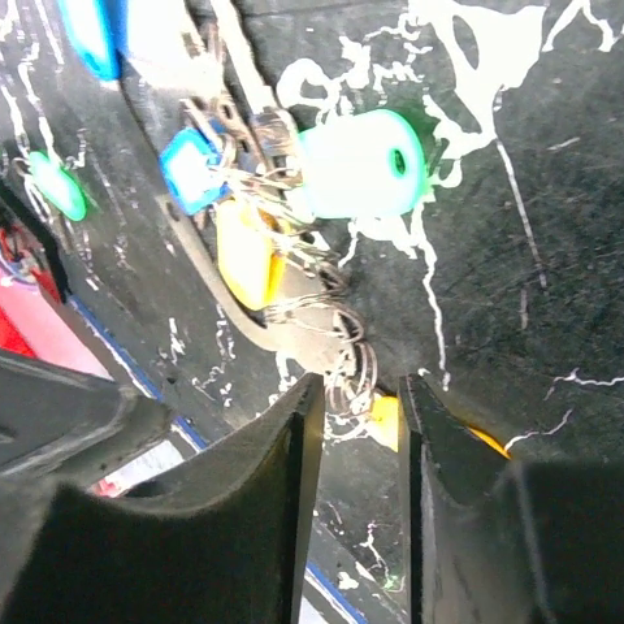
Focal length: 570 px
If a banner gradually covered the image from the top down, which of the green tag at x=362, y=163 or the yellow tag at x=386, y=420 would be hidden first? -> the green tag
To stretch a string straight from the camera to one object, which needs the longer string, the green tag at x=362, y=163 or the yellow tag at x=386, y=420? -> the yellow tag
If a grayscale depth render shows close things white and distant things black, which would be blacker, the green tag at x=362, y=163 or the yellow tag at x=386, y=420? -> the yellow tag
